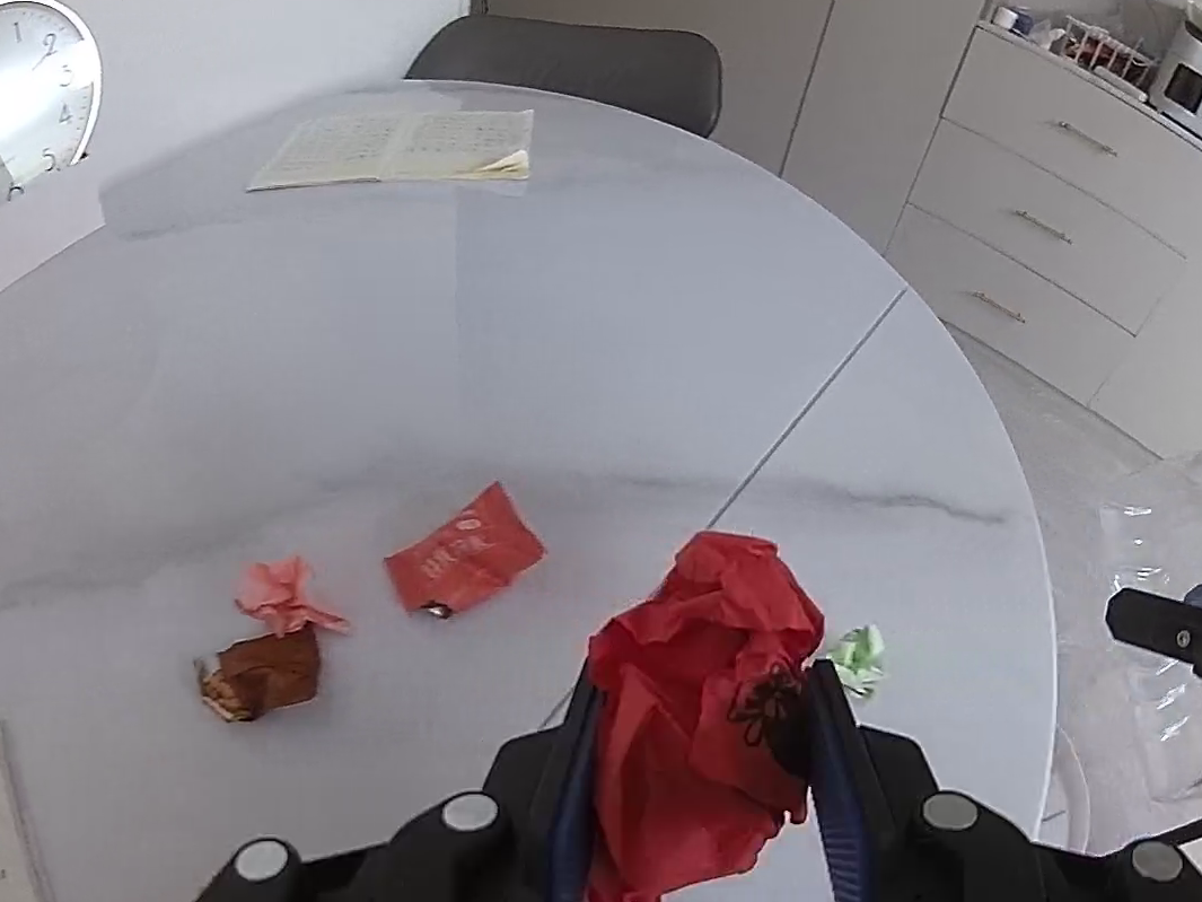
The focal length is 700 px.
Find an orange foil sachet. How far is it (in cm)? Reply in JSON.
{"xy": [462, 563], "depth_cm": 32.3}
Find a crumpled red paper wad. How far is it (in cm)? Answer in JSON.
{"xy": [708, 720], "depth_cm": 10.5}
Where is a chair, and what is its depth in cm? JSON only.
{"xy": [581, 61], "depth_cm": 83.2}
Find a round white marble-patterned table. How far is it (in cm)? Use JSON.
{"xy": [377, 370], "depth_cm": 41.4}
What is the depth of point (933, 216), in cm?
182.7
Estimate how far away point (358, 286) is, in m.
0.465
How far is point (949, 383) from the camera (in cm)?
54.2
